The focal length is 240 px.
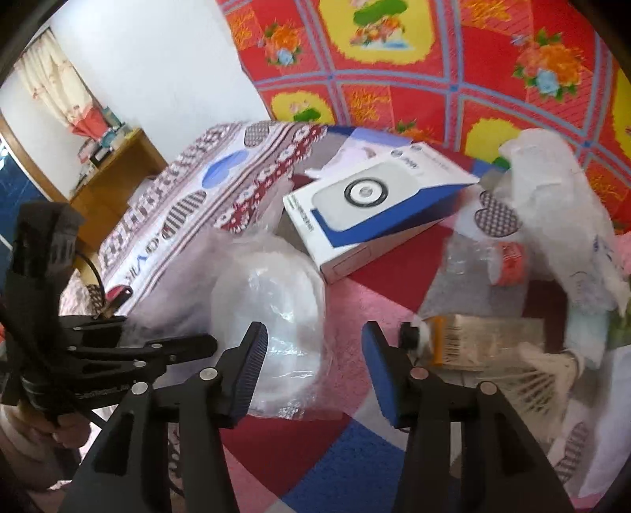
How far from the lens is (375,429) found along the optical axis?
12.0cm

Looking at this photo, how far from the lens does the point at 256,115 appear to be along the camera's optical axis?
0.374 meters

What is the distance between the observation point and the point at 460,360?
0.385 feet

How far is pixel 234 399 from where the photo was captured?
6.7cm

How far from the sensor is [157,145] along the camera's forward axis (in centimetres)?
89.7

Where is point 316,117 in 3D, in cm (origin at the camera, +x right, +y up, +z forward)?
(0.0, 21.6, 30.9)

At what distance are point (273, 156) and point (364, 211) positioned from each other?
0.194 metres

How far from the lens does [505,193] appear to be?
0.509 feet

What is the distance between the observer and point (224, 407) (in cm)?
6.3

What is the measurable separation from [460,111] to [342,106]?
15.3cm

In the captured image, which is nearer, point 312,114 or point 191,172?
point 312,114

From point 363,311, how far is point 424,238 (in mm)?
76

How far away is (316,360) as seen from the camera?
0.457 ft

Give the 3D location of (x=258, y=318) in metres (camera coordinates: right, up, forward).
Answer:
(-0.038, -0.036, 0.156)

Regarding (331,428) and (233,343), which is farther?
(233,343)

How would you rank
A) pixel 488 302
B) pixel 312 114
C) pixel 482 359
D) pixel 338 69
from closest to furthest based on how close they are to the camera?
pixel 482 359
pixel 488 302
pixel 338 69
pixel 312 114

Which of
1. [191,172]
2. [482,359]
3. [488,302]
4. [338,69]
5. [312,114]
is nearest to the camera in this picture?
[482,359]

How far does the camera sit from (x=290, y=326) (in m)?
0.148

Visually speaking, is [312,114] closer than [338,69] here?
No

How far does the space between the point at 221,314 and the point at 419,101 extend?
0.278m

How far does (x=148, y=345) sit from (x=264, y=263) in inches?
3.84

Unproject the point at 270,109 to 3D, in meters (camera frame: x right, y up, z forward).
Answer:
(-0.076, 0.258, 0.338)

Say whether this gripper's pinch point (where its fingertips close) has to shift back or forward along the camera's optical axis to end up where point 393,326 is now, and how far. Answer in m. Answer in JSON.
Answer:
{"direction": "forward", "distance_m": 0.021}

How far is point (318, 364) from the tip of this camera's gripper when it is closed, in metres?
0.025

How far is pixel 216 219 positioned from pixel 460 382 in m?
0.278

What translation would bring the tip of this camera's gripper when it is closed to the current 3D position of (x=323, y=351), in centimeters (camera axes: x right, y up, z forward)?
(0.3, -1.6, 1.3)

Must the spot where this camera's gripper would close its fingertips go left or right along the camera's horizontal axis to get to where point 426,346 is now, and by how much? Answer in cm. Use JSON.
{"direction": "right", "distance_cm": 6.1}
